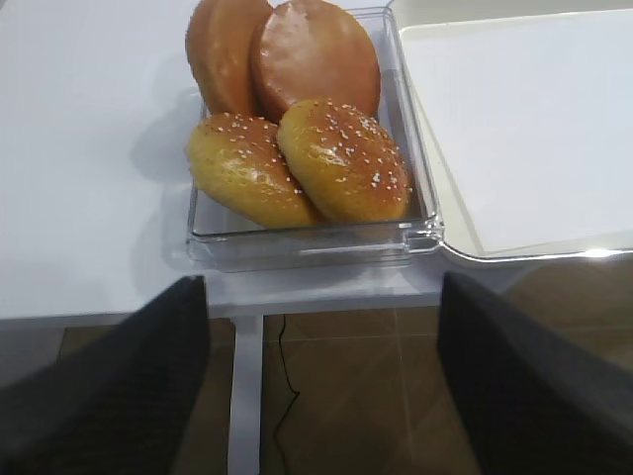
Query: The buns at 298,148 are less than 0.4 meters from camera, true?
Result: Yes
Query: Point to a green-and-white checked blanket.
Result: Green-and-white checked blanket not found
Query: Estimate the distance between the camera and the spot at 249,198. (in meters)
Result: 0.234 meters
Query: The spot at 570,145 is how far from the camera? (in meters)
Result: 0.333 meters
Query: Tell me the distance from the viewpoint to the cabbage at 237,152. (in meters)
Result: No cabbage in this image
